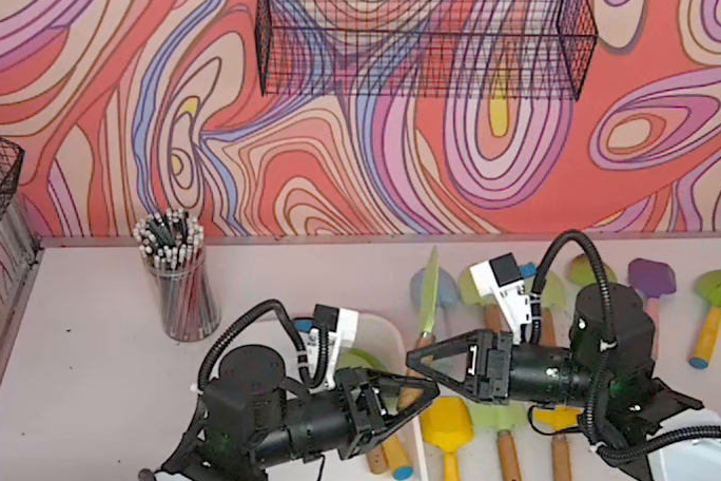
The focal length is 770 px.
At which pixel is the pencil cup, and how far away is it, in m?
(171, 239), 0.972 m
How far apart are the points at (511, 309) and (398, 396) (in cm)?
14.0
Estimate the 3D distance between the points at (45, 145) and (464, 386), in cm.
75.3
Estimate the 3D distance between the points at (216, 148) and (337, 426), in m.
0.58
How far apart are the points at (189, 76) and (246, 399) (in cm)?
59.3
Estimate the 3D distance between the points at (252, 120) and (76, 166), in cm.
27.9
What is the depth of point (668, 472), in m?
0.63
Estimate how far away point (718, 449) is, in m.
0.59
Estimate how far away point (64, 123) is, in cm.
109.8
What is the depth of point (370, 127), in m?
1.11
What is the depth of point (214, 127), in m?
1.11
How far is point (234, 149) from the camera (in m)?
1.13
